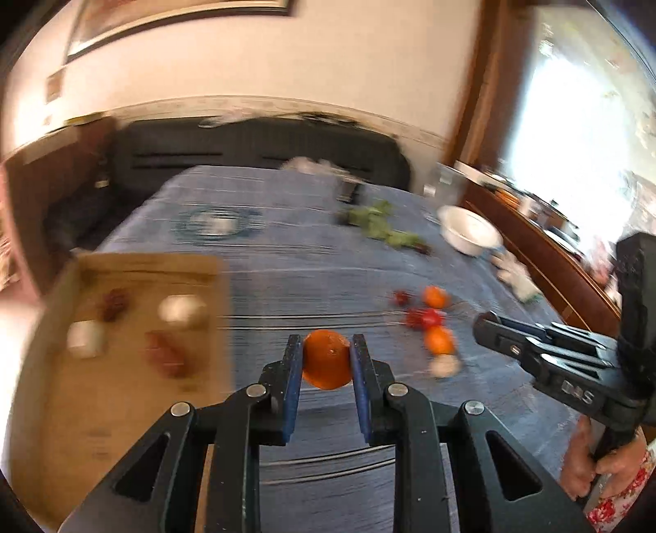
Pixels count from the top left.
Operator: Where along the depth axis is pixel (221, 264), counting from the camera? Give it in centimetres. Reply in plain English.
Robot: Pixel (221, 264) appears at a camera distance of 26.2 cm.
Operator: What's the distance to pixel (385, 239) from the camera position? Give it in centimetres. Reply in plain English.
Robot: From where the picture was taken, pixel (385, 239) is about 44.9 cm away.
Operator: Estimate the camera's range to pixel (263, 240). Give it in centimetres. Reply in plain English.
Robot: Pixel (263, 240) is at a depth of 38.2 cm.
Operator: distance camera pixel (540, 219)
Give it in centimetres. Reply in plain English.
Robot: Pixel (540, 219) lies at roughly 73.1 cm from the camera.
